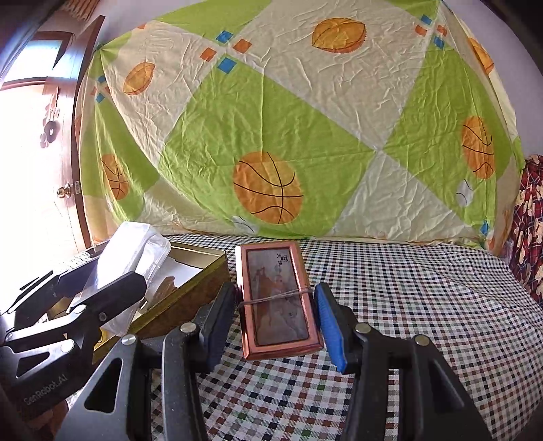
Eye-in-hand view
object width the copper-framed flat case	0.039 m
